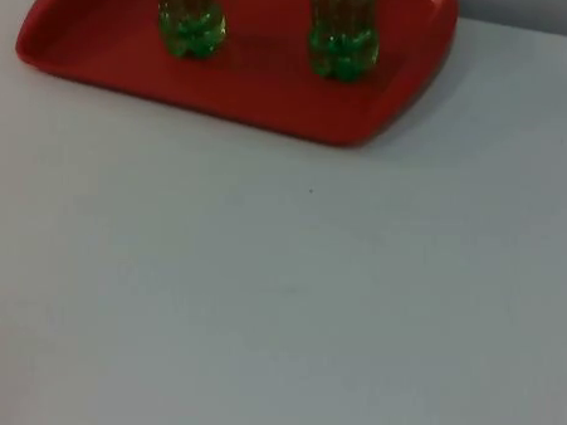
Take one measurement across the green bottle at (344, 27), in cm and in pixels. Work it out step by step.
True span ≈ 5.3 cm
Opposite edges: (312, 27), (375, 27)
Span in the image = 375 - 312 = 63 px
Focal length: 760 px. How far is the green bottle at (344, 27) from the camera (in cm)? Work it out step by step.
Distance = focal length * true span / span in the image = 760 * 5.3 / 63 = 63.9 cm
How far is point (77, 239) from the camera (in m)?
0.561
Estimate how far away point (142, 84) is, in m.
0.669
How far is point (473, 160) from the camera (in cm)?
59.4
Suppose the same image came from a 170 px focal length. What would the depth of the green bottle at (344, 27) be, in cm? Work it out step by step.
Distance = focal length * true span / span in the image = 170 * 5.3 / 63 = 14.3 cm
